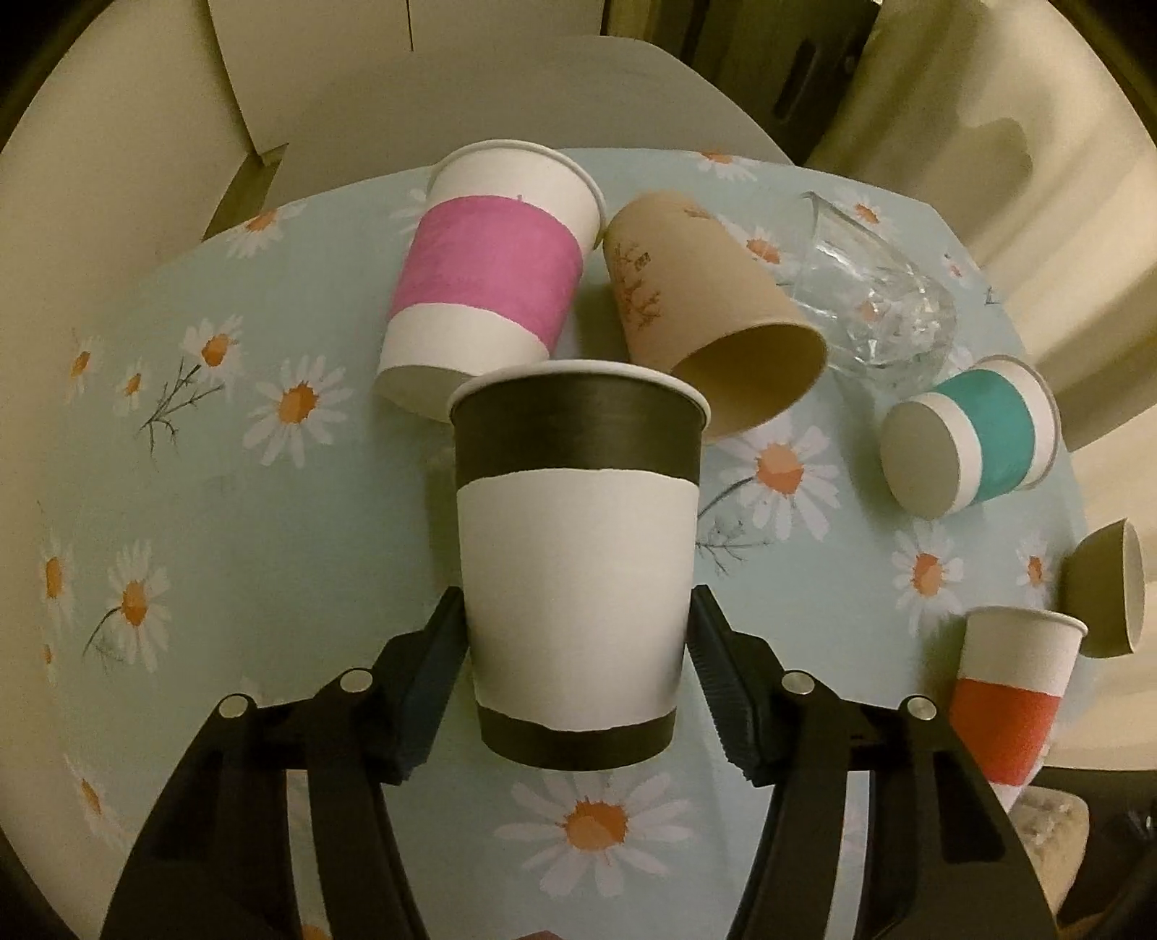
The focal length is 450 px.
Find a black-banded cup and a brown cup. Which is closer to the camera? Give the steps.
Black-banded cup: at (576, 455), depth ~ 9.1 cm
Brown cup: at (705, 318), depth ~ 11.6 cm
Depths: 9.1 < 11.6
Answer: black-banded cup
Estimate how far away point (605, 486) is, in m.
0.091
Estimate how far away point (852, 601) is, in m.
0.159
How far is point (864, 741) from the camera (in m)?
0.060
